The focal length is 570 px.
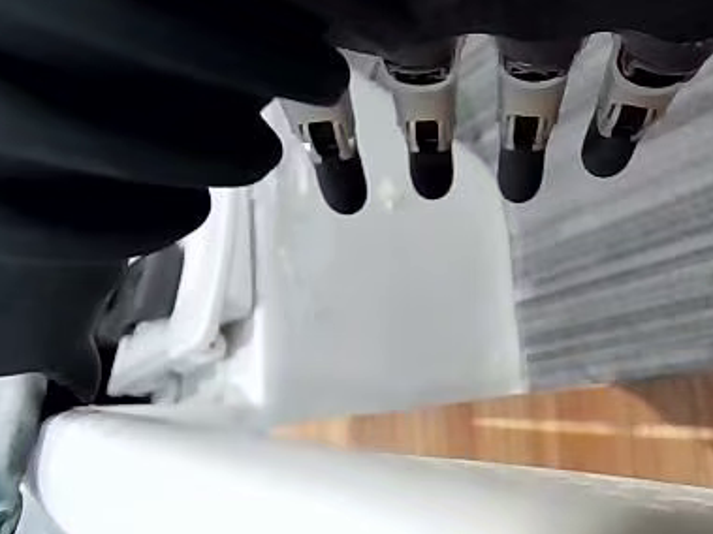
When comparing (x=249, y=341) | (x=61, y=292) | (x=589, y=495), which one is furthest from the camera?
(x=249, y=341)

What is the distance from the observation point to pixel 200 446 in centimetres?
8.0

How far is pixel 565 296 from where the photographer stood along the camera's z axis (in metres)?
0.729

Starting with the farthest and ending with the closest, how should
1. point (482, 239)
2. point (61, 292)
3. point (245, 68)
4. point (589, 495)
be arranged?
point (482, 239) → point (61, 292) → point (245, 68) → point (589, 495)

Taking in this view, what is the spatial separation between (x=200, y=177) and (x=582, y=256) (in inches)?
28.19

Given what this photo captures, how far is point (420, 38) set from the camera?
68mm

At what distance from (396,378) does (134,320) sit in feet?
0.925

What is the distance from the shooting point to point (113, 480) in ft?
0.339

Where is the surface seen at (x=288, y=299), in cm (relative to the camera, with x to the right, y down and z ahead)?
(-6.3, 3.2, 55.1)

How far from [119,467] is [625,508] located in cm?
8.9

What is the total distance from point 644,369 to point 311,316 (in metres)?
0.387

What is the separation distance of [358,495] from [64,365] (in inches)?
3.52

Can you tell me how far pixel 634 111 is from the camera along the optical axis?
0.128m

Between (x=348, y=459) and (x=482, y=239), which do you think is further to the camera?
(x=482, y=239)

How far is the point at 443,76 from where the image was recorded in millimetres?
104

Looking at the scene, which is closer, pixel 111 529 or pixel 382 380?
pixel 111 529

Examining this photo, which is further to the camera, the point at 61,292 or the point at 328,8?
the point at 61,292

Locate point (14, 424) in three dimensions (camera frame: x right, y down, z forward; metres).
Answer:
(-0.083, 0.039, 0.147)

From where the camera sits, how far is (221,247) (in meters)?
0.519

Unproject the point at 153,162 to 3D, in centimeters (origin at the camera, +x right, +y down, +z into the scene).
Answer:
(-2.0, -1.0, 6.0)

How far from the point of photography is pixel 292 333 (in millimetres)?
543

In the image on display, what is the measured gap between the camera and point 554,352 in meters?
0.734

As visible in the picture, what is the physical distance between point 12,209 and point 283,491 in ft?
0.138
